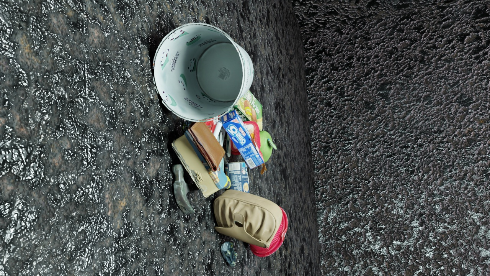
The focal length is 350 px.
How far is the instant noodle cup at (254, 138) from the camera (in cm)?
128.9
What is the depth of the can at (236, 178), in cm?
119.0
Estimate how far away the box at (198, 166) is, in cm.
89.8
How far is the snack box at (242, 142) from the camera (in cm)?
115.9
